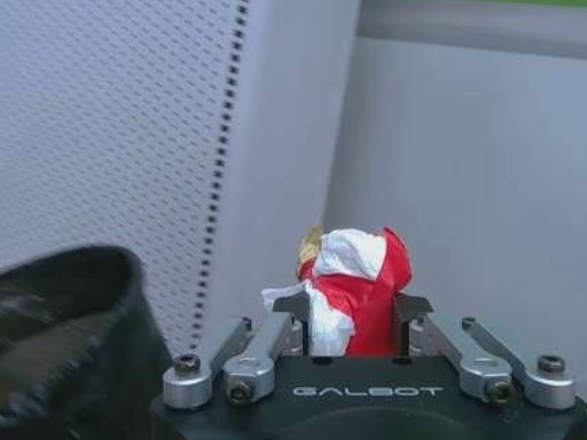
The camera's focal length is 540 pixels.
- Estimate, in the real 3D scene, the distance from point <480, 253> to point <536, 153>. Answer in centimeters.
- 20.6 cm
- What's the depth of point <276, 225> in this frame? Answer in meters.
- 0.769 m
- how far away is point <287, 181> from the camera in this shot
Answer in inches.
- 29.9 in
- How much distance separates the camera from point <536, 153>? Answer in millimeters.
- 923 mm
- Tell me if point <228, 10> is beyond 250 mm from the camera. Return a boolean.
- True
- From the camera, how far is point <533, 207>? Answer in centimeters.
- 93.6 cm
